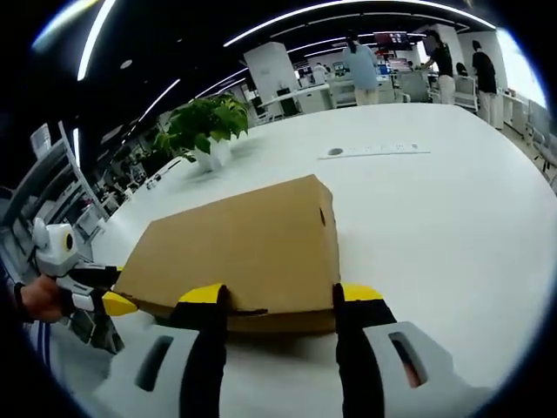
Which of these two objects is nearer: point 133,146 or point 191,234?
point 191,234

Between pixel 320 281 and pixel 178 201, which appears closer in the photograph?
pixel 320 281

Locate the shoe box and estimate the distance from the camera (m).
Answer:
(239, 248), 0.146 m

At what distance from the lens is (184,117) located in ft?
1.61

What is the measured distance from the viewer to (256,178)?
474mm

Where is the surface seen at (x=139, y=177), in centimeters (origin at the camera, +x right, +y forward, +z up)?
(-399.7, 411.3, 81.5)

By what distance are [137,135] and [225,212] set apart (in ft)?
21.89

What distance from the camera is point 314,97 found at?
8.571ft

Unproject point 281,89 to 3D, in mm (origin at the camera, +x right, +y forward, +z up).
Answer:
(70, 4497, 3326)

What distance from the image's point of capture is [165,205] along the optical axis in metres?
0.59

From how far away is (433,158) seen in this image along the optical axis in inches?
11.14

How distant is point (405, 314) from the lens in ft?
0.41

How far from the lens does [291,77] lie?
14.358 ft

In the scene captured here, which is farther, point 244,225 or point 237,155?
point 237,155

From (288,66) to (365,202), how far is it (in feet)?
18.45

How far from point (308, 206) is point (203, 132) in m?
0.54

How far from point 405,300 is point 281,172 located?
1.244 feet

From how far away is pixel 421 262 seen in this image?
0.518 ft
